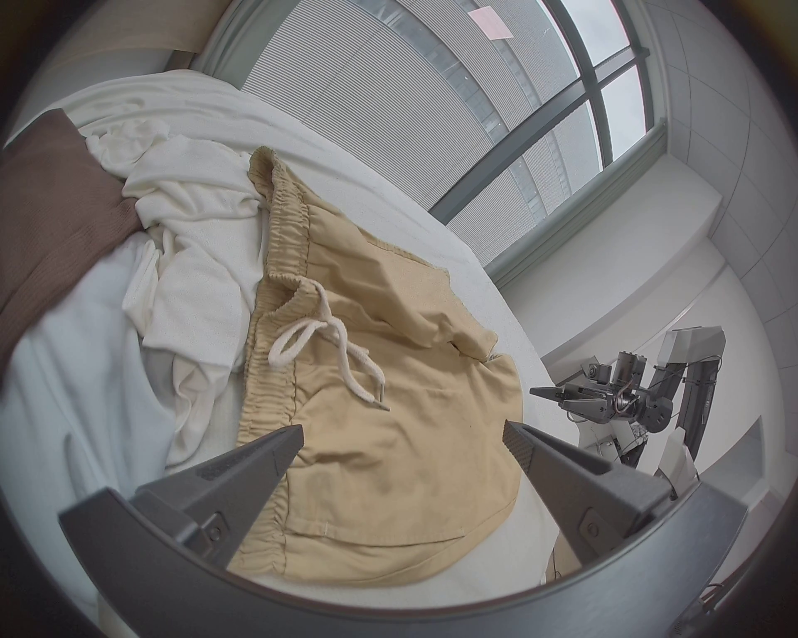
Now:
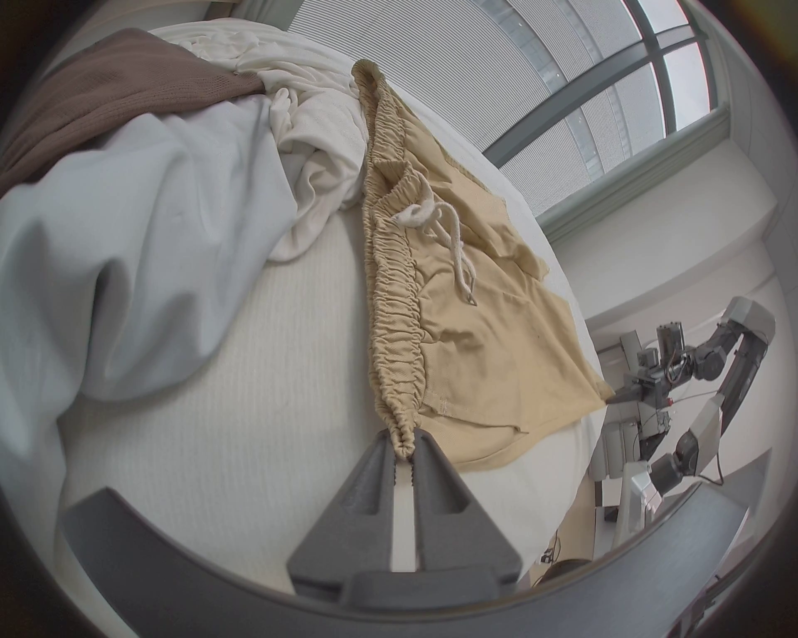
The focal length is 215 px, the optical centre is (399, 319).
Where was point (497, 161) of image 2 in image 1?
[445, 216]
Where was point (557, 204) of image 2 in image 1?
[503, 251]
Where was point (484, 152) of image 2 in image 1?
[431, 209]
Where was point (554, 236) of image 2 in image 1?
[503, 281]
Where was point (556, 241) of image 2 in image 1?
[505, 285]
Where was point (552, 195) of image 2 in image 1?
[499, 243]
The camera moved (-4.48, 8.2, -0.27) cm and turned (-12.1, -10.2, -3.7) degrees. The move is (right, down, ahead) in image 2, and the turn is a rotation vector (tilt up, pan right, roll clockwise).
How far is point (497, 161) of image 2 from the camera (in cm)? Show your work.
In image 1: (445, 216)
Lens distortion: too large to triangulate
Estimated depth ≈ 107.6 cm
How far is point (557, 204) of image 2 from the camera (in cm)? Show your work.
In image 1: (503, 251)
Lens distortion: too large to triangulate
Estimated depth ≈ 133.2 cm
